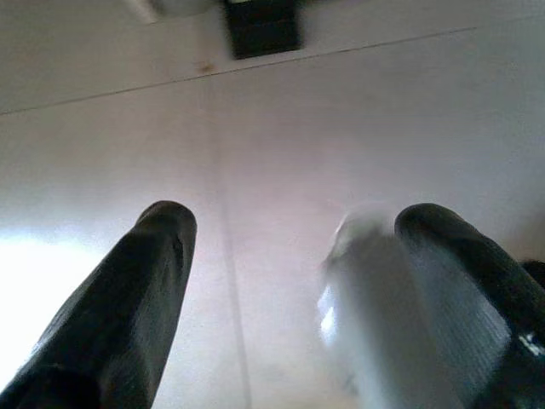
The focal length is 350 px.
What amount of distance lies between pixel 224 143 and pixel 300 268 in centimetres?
22.0

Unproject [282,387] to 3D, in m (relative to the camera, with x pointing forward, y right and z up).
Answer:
(0.516, 0.009, -0.271)

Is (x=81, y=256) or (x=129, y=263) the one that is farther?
(x=81, y=256)

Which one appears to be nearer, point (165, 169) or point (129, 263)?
point (129, 263)

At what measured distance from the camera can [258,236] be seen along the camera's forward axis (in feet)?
1.711

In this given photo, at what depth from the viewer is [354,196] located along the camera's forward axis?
0.504 metres

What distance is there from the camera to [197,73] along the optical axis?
53.7 cm

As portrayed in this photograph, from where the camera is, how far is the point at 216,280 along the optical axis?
529 mm

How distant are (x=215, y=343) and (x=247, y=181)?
0.252 metres

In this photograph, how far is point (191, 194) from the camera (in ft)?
1.755

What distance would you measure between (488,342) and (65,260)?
625 millimetres

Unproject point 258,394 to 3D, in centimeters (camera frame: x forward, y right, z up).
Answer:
(52.0, -2.6, -28.4)

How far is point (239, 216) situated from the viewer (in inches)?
20.69

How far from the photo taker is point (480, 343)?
0.064 metres

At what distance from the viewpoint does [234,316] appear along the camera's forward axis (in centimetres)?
52.5

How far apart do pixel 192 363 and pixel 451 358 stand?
0.530 meters

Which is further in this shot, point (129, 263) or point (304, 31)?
point (304, 31)

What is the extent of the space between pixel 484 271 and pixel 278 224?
45.4 cm

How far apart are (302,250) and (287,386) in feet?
0.669

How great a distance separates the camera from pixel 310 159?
0.514 meters

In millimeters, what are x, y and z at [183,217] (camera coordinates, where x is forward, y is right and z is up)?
(91, -24, -3)
